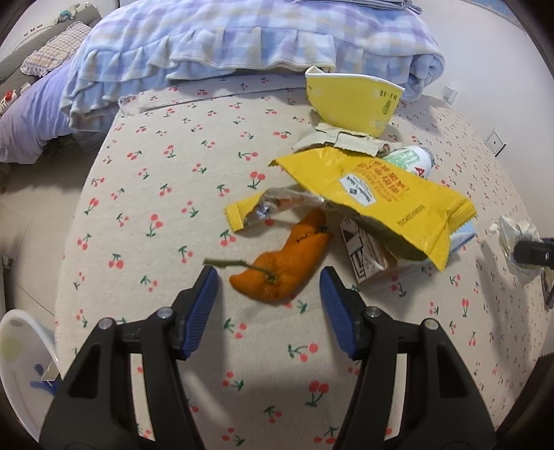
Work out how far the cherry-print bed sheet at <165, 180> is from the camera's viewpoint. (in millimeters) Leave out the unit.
161
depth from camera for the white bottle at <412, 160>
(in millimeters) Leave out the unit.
153
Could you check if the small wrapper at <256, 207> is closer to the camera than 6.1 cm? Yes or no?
no
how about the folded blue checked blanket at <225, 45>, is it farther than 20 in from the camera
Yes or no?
no
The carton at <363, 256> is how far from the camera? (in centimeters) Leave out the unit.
11.7
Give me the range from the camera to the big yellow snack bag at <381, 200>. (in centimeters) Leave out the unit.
10.3
